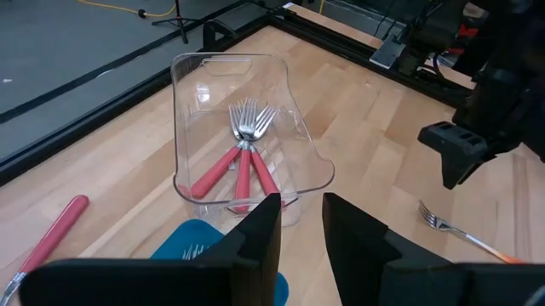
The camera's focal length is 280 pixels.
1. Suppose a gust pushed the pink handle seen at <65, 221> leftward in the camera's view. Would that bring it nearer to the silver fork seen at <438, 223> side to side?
no
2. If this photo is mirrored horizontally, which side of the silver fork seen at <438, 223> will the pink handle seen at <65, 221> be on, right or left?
right
